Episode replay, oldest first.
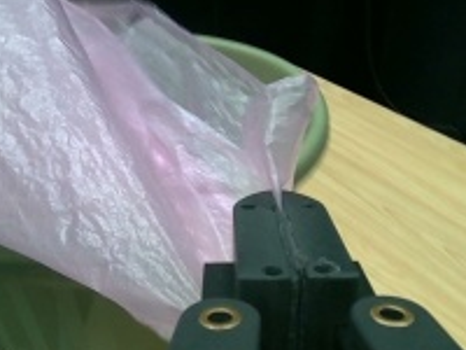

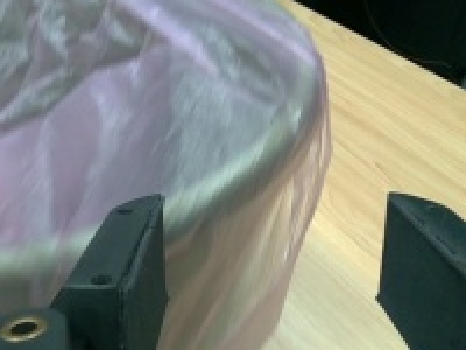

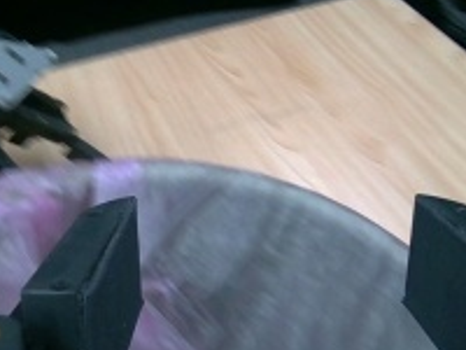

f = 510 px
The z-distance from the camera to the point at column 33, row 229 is 16.1 centimeters.
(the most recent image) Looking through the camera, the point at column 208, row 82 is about 52.1 centimeters away.
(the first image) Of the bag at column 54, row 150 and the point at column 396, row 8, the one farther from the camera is the point at column 396, row 8.
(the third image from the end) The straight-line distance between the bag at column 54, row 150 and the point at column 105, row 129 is 1.7 centimeters.
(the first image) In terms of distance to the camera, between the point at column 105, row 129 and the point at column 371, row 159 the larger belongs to the point at column 371, row 159.
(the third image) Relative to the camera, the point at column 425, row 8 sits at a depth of 161.2 centimeters.
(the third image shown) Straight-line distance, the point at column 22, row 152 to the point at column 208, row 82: 19.2 centimeters.
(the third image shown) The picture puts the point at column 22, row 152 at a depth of 45.8 centimeters.
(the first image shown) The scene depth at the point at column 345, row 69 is 184.1 centimeters.
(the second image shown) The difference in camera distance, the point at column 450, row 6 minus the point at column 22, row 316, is 154.8 centimeters.
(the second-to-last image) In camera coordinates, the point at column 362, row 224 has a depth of 39.7 centimeters.
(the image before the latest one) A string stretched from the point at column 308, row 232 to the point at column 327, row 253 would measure 2.4 centimeters.
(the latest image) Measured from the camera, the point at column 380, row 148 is 46.1 centimeters away.
